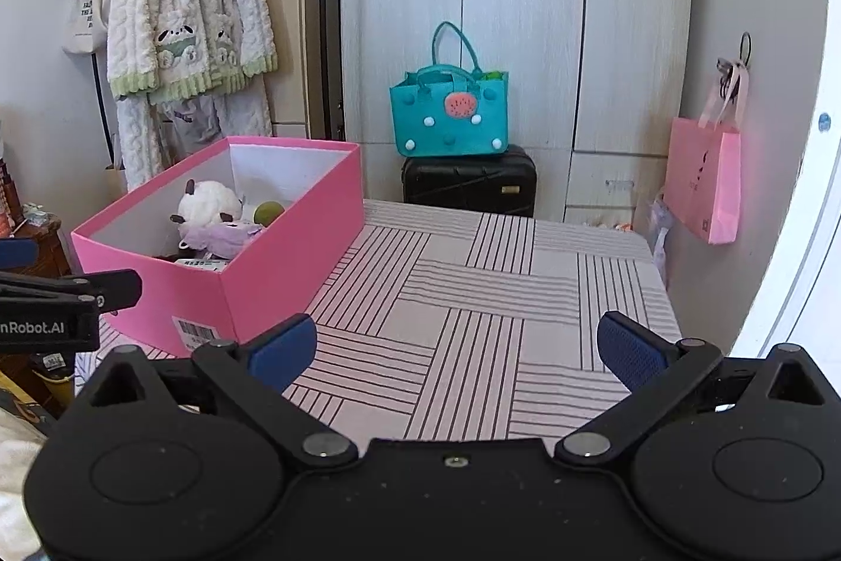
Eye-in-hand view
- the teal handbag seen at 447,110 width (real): 29.3cm.
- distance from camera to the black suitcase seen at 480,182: 113.4cm.
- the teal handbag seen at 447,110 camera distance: 108.8cm.
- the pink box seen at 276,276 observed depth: 34.2cm.
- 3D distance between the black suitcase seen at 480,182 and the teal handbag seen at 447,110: 20.3cm.
